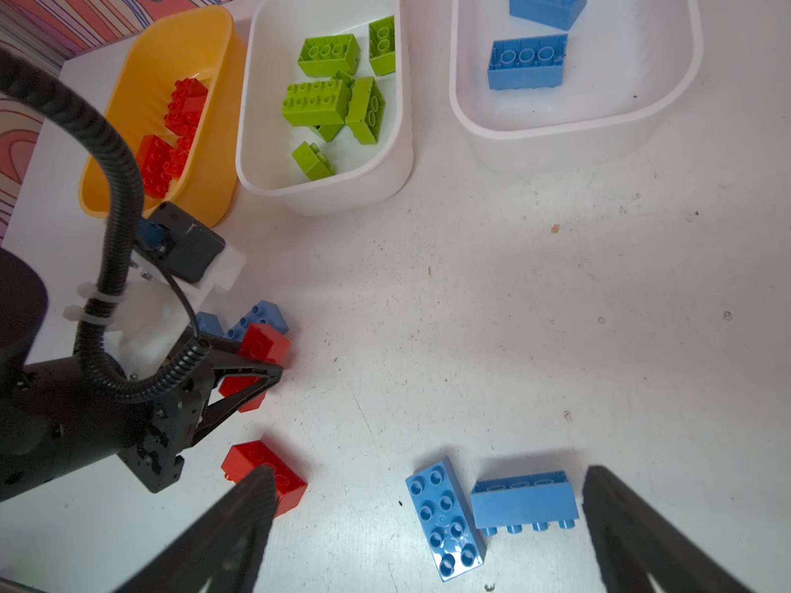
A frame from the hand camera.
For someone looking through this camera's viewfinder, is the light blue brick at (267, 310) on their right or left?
Left.
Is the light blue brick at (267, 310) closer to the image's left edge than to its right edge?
Yes.
